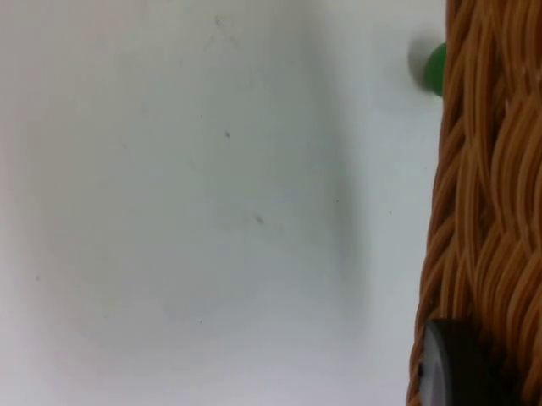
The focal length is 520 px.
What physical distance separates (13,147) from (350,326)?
240 millimetres

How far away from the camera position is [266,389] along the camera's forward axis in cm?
33.7

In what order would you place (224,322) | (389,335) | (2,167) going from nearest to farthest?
(2,167) < (224,322) < (389,335)

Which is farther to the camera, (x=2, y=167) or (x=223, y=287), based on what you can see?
(x=223, y=287)

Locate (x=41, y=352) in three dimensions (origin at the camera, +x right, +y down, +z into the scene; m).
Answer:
(-0.124, 0.074, 0.279)

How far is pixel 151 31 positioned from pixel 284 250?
158 millimetres

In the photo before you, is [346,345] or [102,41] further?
[346,345]

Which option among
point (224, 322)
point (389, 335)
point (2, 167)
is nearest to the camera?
point (2, 167)

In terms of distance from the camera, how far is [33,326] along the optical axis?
0.277 m

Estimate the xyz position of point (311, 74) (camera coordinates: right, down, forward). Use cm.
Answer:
(2.5, -9.4, 35.5)

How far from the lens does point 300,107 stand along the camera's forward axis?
35.0 centimetres

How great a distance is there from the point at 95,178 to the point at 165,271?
6.7 centimetres

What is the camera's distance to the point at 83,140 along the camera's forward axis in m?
0.290

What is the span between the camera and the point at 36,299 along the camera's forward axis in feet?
0.913

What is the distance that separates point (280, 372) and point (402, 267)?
0.120 meters

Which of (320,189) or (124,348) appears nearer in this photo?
(124,348)

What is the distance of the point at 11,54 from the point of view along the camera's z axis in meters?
0.275

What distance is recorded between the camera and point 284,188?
0.345 metres

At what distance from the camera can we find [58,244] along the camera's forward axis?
0.930 ft

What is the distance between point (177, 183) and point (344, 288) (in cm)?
13.8

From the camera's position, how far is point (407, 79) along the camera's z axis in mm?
391

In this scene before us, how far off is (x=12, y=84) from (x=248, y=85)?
0.444 feet

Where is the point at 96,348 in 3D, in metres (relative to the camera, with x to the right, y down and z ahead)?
(-0.099, 0.076, 0.291)
